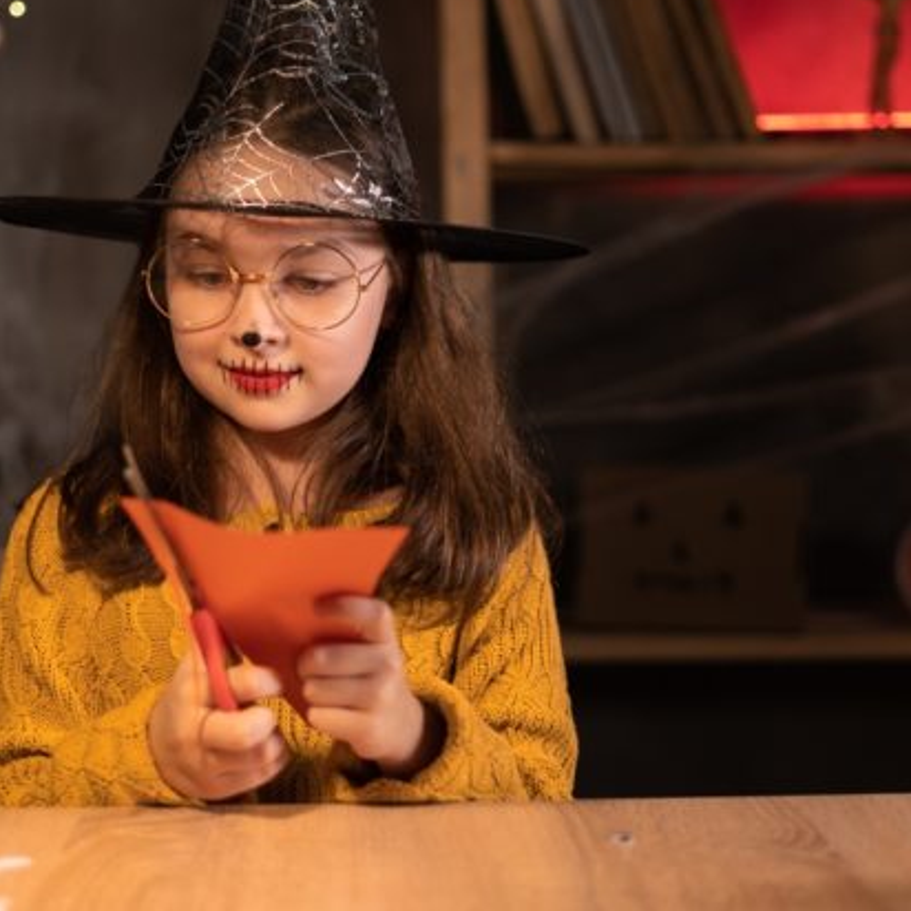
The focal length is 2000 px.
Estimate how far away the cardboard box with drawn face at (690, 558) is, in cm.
277.5
